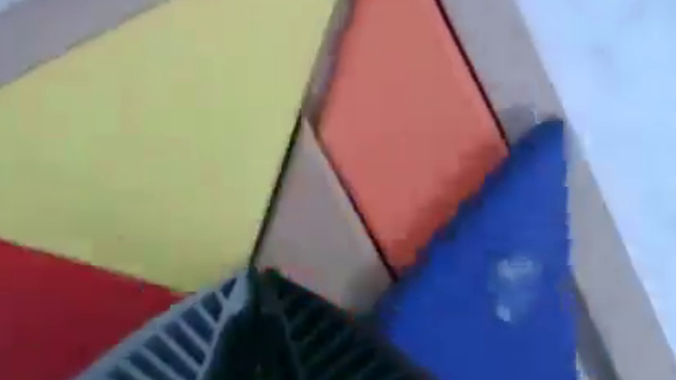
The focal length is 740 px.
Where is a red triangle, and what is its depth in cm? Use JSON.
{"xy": [15, 316], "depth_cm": 12.4}
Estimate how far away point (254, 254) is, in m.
0.12
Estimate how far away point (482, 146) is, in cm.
11.4
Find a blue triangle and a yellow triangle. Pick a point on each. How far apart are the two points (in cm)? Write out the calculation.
Blue triangle: at (482, 312), depth ~ 11.7 cm
Yellow triangle: at (128, 156), depth ~ 11.5 cm
Gap in the image plane ~ 6.1 cm
Depth gap = 11.7 - 11.5 = 0.2 cm
Total distance = sqrt(gap in the image plane**2 + depth gap**2) = sqrt(6.1**2 + 0.2**2) = 6.1 cm
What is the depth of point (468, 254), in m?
0.11
